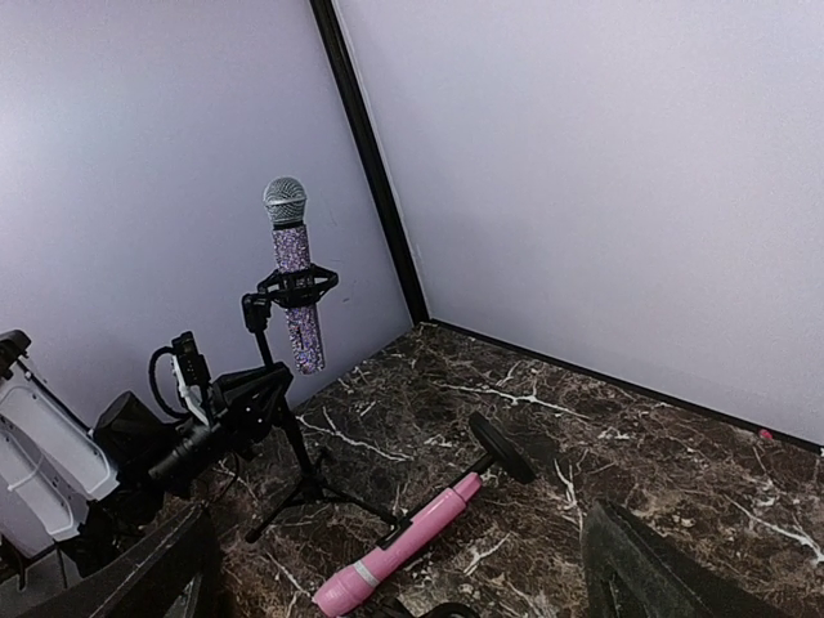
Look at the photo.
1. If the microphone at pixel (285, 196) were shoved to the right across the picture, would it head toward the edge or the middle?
the middle
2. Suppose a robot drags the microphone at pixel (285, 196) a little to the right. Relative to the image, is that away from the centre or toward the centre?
toward the centre
